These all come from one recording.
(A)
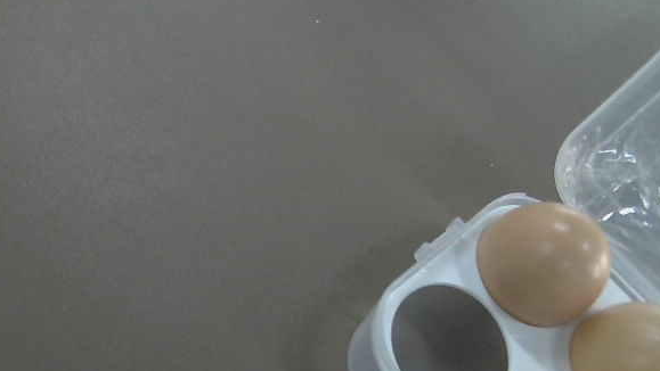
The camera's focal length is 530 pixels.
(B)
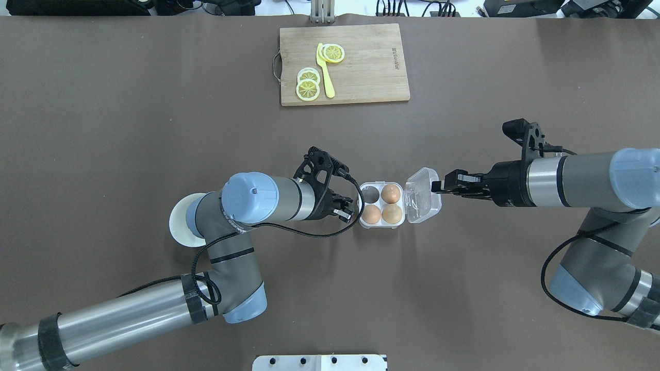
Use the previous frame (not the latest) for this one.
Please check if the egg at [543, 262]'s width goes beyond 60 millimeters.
no
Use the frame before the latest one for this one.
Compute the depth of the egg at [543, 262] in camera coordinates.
167 millimeters
